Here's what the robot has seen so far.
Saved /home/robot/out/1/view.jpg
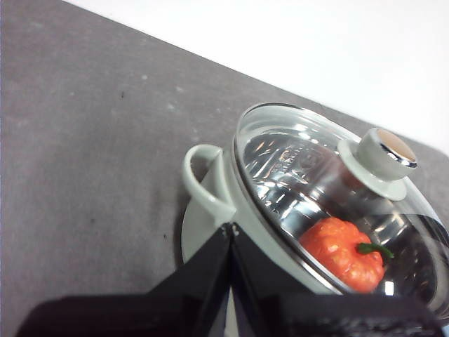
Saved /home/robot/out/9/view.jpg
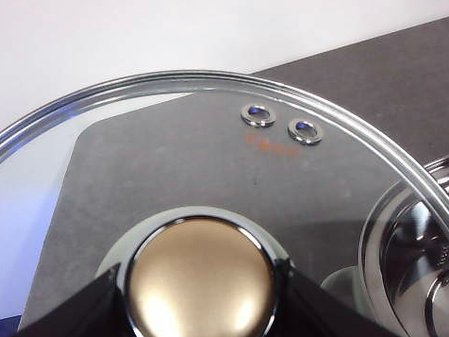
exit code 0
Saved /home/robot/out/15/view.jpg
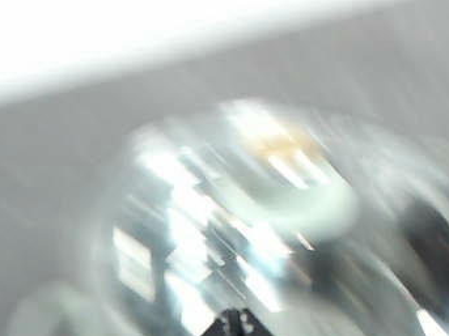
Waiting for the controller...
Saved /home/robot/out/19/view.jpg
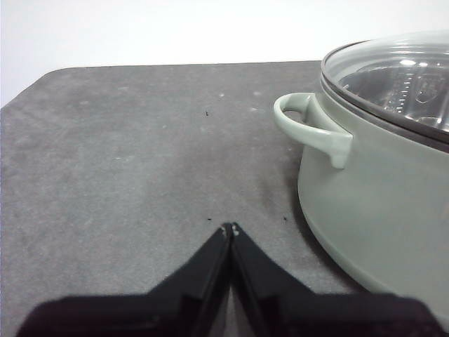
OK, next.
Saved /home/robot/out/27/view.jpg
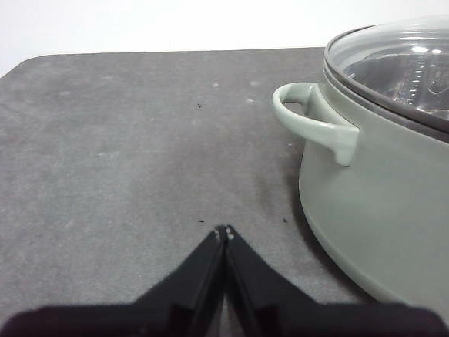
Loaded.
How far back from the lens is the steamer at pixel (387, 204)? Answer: roughly 7 in
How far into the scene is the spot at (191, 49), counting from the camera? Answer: roughly 29 in
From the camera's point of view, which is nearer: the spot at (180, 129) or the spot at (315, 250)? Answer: the spot at (315, 250)
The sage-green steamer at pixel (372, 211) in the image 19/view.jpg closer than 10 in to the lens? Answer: yep
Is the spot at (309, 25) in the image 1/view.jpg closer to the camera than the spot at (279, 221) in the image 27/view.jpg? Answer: nope
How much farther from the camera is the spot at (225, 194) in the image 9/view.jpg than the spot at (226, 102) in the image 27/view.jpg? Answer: 4 in
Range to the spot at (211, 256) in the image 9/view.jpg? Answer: roughly 4 in
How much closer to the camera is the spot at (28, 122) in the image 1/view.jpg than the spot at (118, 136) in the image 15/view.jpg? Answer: 14 in
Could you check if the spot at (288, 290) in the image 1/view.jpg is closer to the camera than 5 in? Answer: yep
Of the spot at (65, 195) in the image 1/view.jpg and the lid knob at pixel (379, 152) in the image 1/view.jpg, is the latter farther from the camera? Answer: nope
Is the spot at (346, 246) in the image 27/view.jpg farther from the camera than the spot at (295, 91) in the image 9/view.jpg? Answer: yep
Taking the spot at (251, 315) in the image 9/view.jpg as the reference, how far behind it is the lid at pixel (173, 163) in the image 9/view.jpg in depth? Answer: roughly 24 in
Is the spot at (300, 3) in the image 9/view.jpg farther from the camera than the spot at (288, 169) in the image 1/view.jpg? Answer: yep
